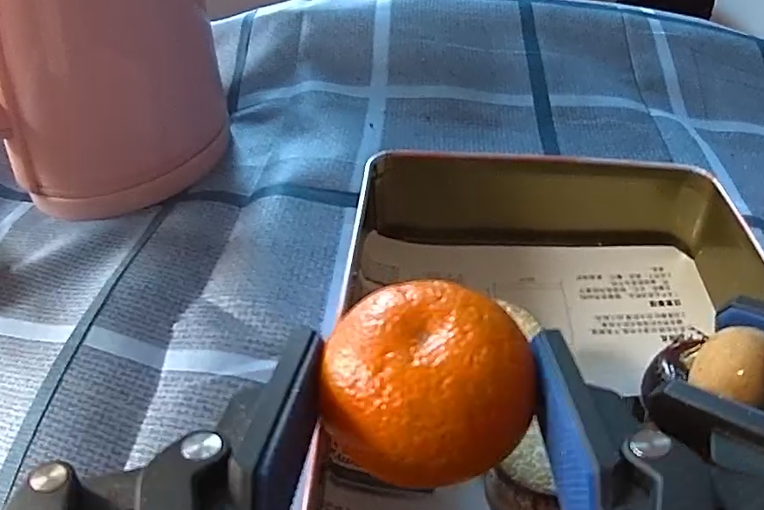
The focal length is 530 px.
- Planning a pinch grasp: is the orange near (429,376) narrower than the 70 millimetres finger gap?
- yes
- Give an estimate of the distance between the orange near (429,376) and the metal tin near (433,199). Reply in plain English.
- It comes to 132 millimetres.
- The metal tin and the orange near (429,376): which of them is farther from the lens? Reply in plain English.
- The farther one is the metal tin.
